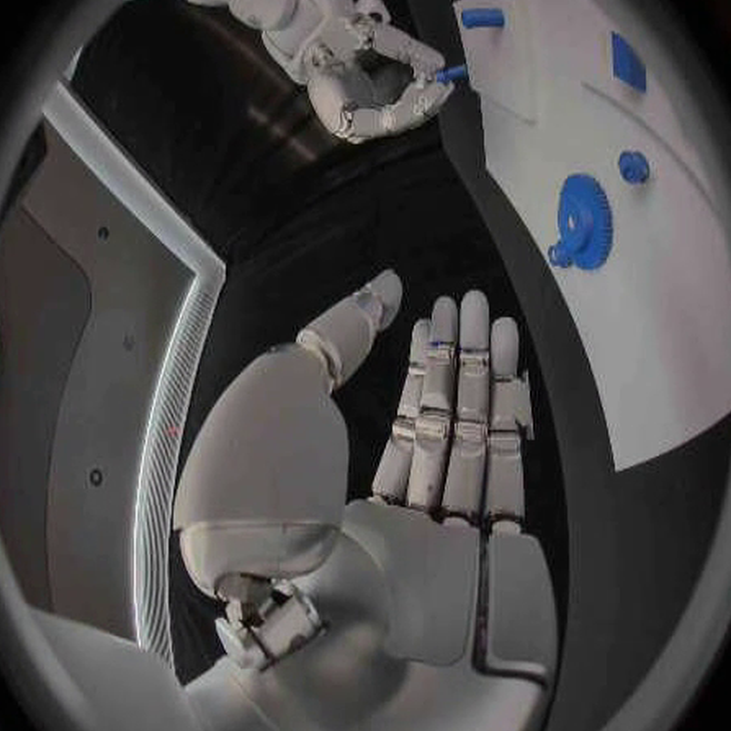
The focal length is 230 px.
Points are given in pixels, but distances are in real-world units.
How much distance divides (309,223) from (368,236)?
0.425 metres

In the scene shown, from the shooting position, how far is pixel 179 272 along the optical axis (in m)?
1.123

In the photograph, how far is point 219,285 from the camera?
4.297 feet

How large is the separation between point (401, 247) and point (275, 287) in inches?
24.22

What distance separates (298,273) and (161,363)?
97.8 centimetres

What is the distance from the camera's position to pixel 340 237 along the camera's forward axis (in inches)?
35.11

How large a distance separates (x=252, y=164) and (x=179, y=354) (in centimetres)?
97.7

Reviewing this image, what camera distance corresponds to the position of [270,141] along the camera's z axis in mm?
835

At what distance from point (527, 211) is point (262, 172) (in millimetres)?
1296

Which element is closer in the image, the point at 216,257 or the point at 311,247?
the point at 311,247

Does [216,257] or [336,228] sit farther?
[216,257]

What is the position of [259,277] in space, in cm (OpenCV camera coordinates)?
(-58.6, -39.6, 110.9)

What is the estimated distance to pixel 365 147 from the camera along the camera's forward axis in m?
0.913

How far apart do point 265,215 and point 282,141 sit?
1.458 feet

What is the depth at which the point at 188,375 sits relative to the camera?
107.7cm

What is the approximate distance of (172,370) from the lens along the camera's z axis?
101.5 centimetres

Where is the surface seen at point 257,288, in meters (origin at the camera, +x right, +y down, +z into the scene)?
(-0.573, -0.333, 1.073)

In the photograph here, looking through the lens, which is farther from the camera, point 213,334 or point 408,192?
point 213,334

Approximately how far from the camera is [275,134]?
81.3 centimetres

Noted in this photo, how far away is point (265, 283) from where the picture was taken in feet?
3.433

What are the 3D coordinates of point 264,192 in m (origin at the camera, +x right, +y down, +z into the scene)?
(-0.589, -0.821, 1.075)
